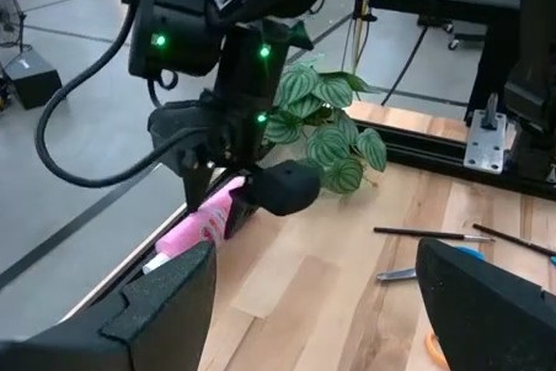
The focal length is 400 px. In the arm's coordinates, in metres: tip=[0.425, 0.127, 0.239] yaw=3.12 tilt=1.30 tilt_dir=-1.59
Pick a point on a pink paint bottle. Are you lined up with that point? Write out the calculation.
Pink paint bottle: at (202, 227)
Going straight down, the gripper lands: below the picture
Error right in the picture ≈ -0.100 m
Error up in the picture ≈ 0.241 m
Picture right, in the arm's axes = (cos(yaw), sin(yaw)) = (cos(3.12), sin(3.12)) = (-1.000, 0.022)
Picture up, in the arm's axes = (-sin(yaw), cos(yaw)) = (-0.022, -1.000)
Move = error right × picture right + error up × picture up = -0.100 × (-1.000, 0.022) + 0.241 × (-0.022, -1.000) = (0.095, -0.243) m
Target = tip + move = (0.425, 0.127) + (0.095, -0.243) = (0.520, -0.116) m
Length of the move = √(0.095² + (-0.243)²) = 0.261 m
Lined up (within 0.02 m)? 0.261 ≥ 0.02, so no
